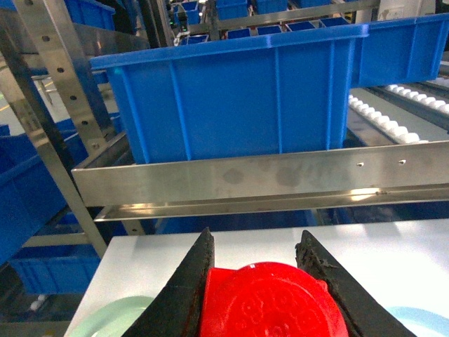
Give me the longest visible dimension of the blue bin located at column 186, row 126. No need to be exact. 29 cm
What's the blue bin located at column 186, row 126's width? No need to be exact. 15 cm
the depth at the blue bin located at column 186, row 126? No need to be exact. 38 cm
